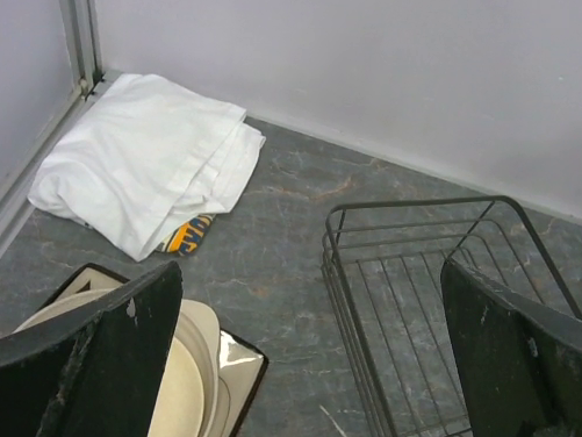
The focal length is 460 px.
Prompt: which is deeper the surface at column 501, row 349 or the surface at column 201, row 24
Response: surface at column 201, row 24

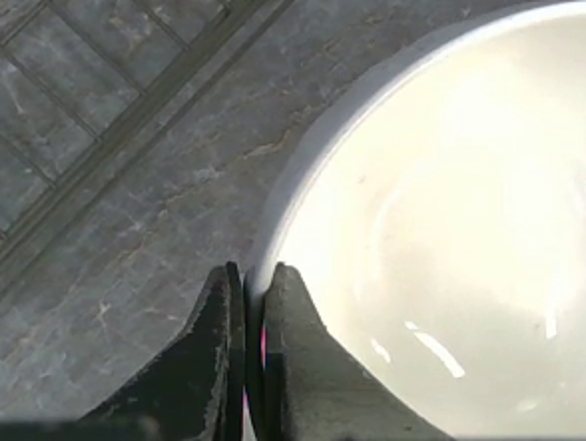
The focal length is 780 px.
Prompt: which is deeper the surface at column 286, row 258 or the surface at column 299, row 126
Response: surface at column 299, row 126

